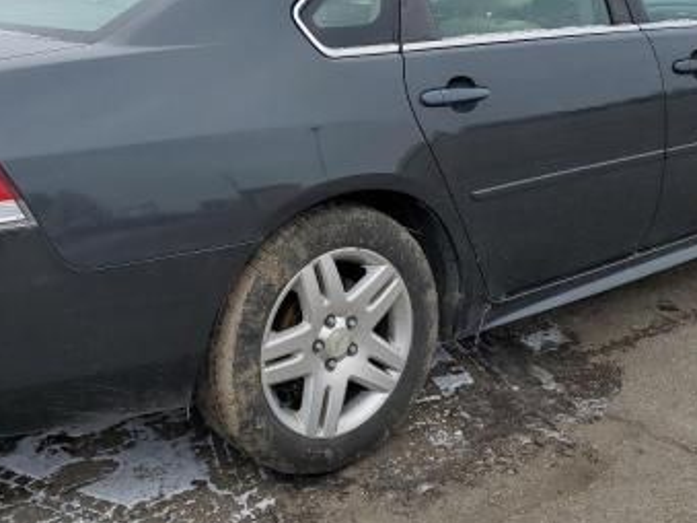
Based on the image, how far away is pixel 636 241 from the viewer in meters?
3.44

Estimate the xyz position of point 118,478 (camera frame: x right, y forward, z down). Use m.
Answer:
(-0.60, 2.81, 0.56)

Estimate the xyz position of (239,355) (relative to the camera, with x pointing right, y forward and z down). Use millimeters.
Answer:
(-254, 2501, 217)

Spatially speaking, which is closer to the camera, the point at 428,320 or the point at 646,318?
the point at 428,320

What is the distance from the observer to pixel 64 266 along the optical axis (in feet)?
7.25

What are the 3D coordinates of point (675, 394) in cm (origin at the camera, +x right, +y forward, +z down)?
(100, 331, 40)

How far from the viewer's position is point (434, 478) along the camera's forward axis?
9.25ft

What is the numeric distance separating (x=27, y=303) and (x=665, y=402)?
6.42 ft

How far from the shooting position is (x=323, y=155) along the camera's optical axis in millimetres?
2516

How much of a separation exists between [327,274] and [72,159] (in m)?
0.70

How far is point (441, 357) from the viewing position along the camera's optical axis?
3.55 meters

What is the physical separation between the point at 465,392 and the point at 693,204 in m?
1.03

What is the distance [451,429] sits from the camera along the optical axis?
121 inches

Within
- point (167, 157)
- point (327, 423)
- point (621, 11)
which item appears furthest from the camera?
point (621, 11)

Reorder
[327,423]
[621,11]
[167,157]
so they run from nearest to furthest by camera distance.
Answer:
[167,157]
[327,423]
[621,11]

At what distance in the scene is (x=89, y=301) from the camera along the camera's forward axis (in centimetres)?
226

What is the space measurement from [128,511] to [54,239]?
2.65ft

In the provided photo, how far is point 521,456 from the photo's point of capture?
2.93 m

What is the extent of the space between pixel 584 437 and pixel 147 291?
1379 mm

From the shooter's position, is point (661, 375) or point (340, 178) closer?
point (340, 178)

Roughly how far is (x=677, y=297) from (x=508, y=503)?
5.54ft

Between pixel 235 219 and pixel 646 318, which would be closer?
pixel 235 219

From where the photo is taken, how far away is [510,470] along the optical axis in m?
2.86
